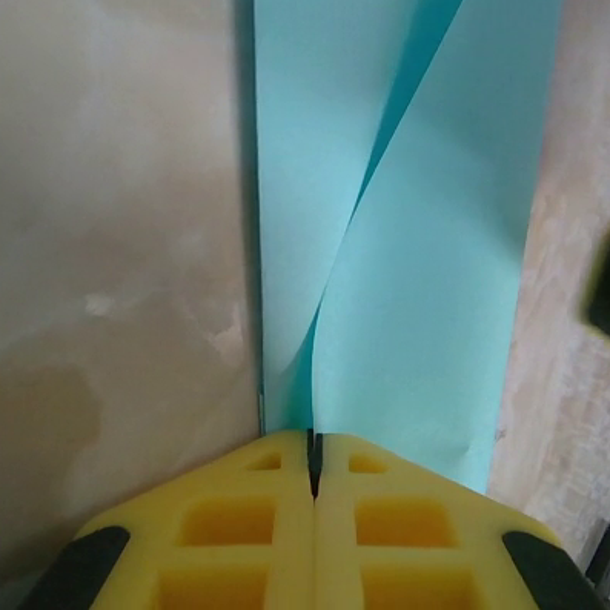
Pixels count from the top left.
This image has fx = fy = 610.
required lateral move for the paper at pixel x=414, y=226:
right
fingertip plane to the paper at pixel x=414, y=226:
0.02m
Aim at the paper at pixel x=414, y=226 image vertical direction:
up
